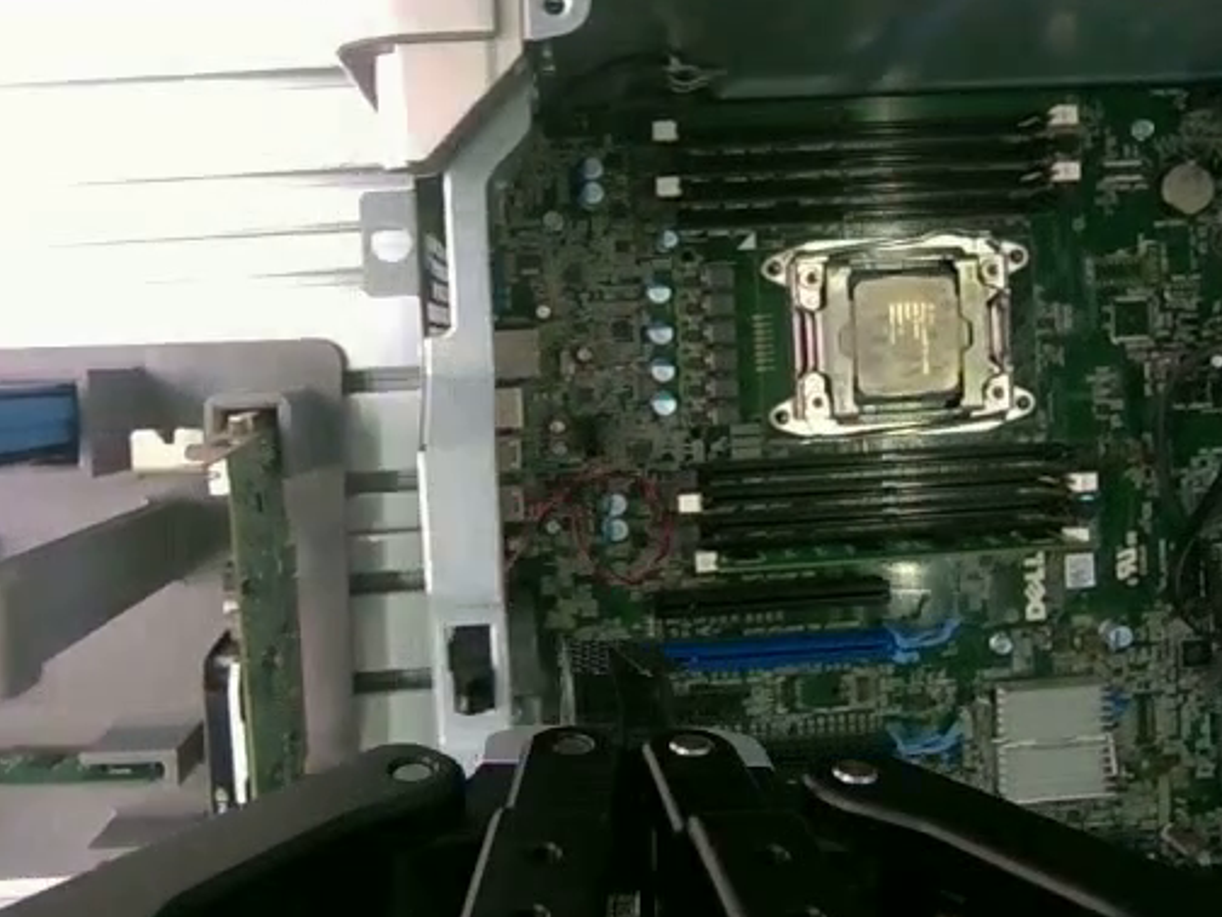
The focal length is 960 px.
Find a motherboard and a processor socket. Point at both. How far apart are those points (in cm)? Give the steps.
Motherboard: pixel (832, 355), depth ≈ 35.5 cm
Processor socket: pixel (898, 316), depth ≈ 35.4 cm
Difference in the image plane ≈ 2.8 cm
Depth difference = 35.5 − 35.4 = 0.1 cm
Distance = √(difference in the image plane² + depth difference²) = √(2.8² + 0.1²) = 2.8 cm
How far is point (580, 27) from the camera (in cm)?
21.1
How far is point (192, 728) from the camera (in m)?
0.365
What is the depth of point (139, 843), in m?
0.350
